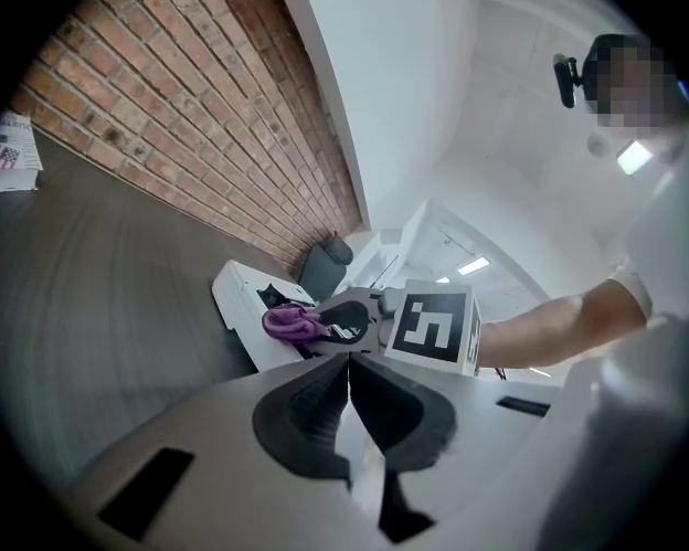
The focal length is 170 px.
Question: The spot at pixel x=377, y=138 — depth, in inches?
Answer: 27.8 in

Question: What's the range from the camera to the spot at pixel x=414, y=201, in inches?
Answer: 59.2 in

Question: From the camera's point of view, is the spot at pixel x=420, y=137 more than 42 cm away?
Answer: yes

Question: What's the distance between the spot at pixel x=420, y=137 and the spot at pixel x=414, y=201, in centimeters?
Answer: 61.9 cm

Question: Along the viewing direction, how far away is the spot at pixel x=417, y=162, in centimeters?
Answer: 125.7 cm

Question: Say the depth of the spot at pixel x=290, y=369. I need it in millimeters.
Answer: 81 mm

